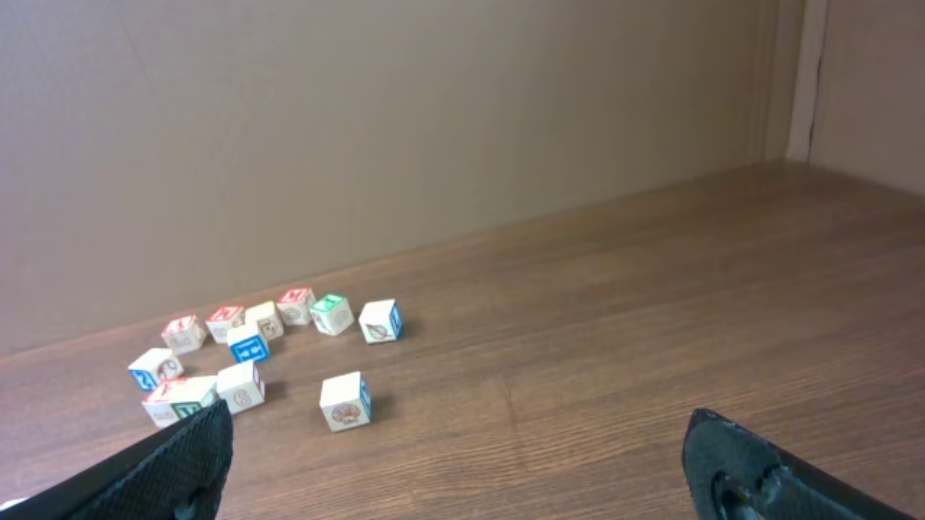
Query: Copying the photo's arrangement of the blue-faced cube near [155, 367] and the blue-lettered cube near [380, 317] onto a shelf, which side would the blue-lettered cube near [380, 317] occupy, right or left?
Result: right
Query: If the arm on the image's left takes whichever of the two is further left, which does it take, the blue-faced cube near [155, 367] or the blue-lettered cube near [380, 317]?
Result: the blue-faced cube
